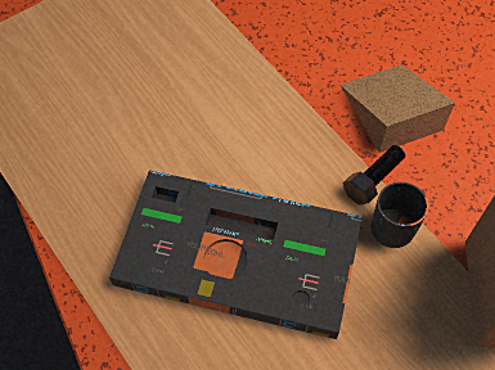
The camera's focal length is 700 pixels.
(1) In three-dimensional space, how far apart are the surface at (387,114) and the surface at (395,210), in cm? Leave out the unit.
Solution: 8.2
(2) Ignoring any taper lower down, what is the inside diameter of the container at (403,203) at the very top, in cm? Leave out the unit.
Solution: 3.7
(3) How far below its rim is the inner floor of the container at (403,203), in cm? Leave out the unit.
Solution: 4.1
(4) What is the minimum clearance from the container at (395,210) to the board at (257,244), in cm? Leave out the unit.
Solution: 0.8
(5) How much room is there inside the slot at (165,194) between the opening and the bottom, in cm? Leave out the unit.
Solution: 1.2
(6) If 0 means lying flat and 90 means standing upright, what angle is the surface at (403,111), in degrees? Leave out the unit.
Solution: 27
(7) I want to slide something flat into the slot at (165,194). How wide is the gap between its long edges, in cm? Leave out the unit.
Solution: 1.1
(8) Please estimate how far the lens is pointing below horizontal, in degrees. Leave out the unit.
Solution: 60
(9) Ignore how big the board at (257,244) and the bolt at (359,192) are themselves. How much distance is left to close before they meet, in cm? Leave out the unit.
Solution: 1.5
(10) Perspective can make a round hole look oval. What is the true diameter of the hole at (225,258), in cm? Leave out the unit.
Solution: 3.5
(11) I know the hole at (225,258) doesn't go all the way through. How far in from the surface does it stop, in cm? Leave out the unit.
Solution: 0.5
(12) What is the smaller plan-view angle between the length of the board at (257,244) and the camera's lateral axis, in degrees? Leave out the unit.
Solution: 14
